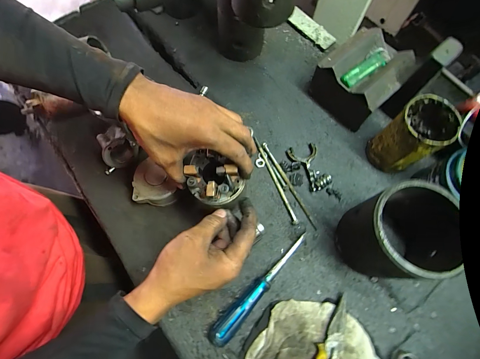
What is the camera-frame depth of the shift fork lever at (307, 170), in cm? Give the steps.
Opposite edges: (312, 143), (312, 192)
Real size across the line of sight ≈ 8.3 cm
Size in the image = 192 - 143 = 49 px
Focal length ≈ 260 px
Depth = focal length · real size / size in the image = 260 · 8.3 / 49 = 44.0 cm
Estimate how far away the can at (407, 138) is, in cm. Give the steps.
Opposite edges: (381, 171), (450, 102)
Real size across the line of sight ≈ 15.0 cm
Size in the image = √((450 - 381)² + (171 - 102)²) = 98 px
Depth = focal length · real size / size in the image = 260 · 15.0 / 98 = 39.8 cm
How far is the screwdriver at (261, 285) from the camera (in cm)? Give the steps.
Opposite edges: (303, 232), (215, 345)
Real size across the line of sight ≈ 20.6 cm
Size in the image = √((303 - 215)² + (345 - 232)²) = 143 px
Depth = focal length · real size / size in the image = 260 · 20.6 / 143 = 37.5 cm
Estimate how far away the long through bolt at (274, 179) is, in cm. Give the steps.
Opposite edges: (253, 135), (296, 223)
Real size across the line of sight ≈ 16.5 cm
Size in the image = √((296 - 253)² + (223 - 135)²) = 98 px
Depth = focal length · real size / size in the image = 260 · 16.5 / 98 = 43.8 cm
